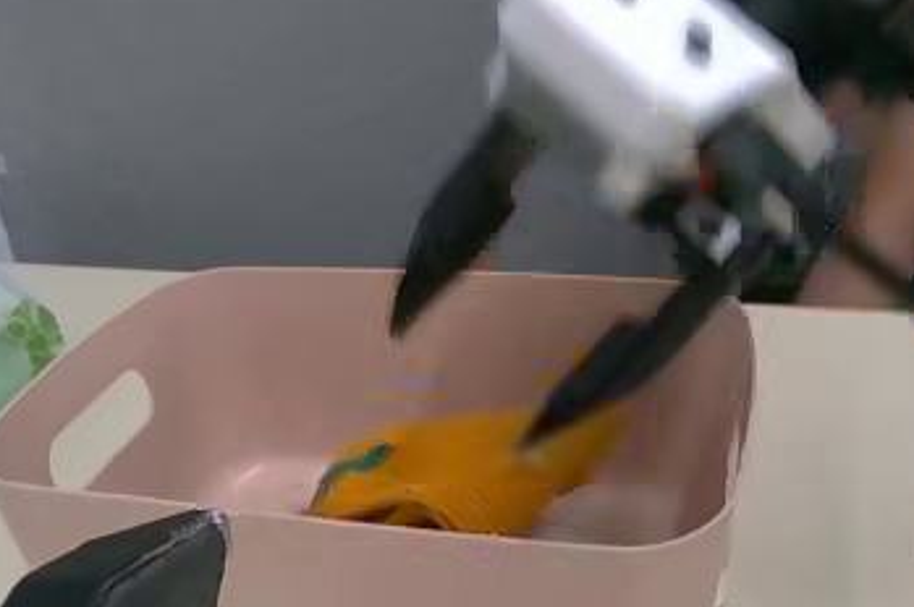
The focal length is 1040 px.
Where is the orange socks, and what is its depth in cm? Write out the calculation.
Location: (451, 472)
Edge pixels: (322, 478), (597, 470)
Size in the image = √((597 - 322)² + (478 - 470)²) = 275 px
True size ≈ 10.1 cm
Depth = focal length × true size / size in the image = 1040 × 10.1 / 275 = 38.2 cm
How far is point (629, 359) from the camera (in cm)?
25.9
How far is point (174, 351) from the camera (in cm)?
42.6
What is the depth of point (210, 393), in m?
0.444
